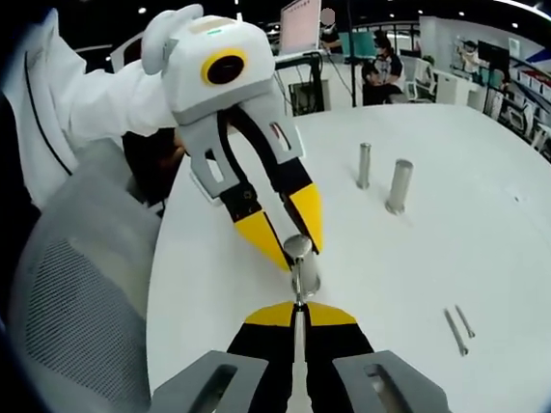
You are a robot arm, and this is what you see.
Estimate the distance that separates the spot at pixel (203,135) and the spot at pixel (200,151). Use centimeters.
1.3 centimeters
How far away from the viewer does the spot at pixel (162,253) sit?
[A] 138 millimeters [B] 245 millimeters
[B] 245 millimeters
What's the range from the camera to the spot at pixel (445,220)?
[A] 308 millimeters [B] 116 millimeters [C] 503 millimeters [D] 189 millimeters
[D] 189 millimeters
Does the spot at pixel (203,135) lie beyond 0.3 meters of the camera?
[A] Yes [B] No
[B] No
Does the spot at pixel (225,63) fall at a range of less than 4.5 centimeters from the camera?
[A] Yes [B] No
[B] No
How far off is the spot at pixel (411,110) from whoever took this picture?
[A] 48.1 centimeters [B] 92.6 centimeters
[A] 48.1 centimeters
